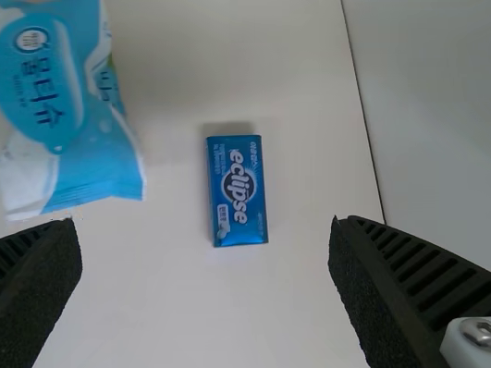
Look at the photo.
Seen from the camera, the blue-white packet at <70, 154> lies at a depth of 0.204 m.
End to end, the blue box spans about 0.074 m.
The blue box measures 0.037 m across.
